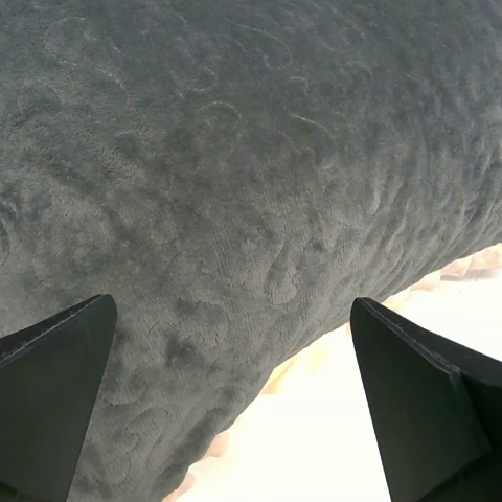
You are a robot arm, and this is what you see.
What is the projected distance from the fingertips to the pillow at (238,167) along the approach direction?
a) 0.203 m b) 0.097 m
b) 0.097 m
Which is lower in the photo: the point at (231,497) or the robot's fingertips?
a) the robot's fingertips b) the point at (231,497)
b) the point at (231,497)
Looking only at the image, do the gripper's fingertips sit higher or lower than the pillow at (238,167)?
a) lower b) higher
a) lower
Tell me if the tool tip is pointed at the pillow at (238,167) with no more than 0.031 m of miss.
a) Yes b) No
a) Yes
